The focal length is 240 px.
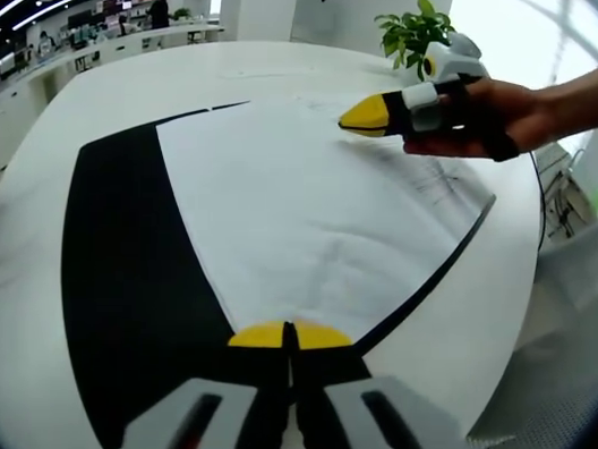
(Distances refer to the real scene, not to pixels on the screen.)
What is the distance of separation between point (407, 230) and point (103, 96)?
546 mm

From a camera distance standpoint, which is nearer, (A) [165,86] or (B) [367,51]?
(A) [165,86]

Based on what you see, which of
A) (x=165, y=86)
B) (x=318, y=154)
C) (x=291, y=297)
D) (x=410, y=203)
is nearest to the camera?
(x=291, y=297)

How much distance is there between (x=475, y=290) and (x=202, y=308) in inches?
8.35

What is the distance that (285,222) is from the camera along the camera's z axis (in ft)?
0.56

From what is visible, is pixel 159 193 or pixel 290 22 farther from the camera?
pixel 290 22

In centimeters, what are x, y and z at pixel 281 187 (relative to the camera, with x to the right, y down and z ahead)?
(-1.4, -3.0, 19.4)

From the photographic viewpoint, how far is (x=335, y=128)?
272 mm

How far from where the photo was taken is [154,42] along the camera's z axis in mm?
2723

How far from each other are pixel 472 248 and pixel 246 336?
0.727 feet

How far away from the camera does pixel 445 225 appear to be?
19.2cm

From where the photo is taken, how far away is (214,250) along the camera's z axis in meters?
0.15

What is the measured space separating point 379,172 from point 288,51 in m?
0.74

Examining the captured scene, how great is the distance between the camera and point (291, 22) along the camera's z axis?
2185mm

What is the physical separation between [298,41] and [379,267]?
3.79 metres

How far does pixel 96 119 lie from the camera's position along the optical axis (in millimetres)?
240

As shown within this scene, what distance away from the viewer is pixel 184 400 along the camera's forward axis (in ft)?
0.17

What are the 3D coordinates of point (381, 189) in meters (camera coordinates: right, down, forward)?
(0.076, -0.031, 0.209)

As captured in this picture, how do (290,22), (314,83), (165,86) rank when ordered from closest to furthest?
1. (165,86)
2. (314,83)
3. (290,22)

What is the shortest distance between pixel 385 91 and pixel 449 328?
1.837 feet

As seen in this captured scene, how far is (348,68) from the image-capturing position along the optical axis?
624mm

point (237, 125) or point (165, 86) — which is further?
point (165, 86)

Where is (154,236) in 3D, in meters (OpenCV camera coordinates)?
(-0.101, 0.009, 0.145)
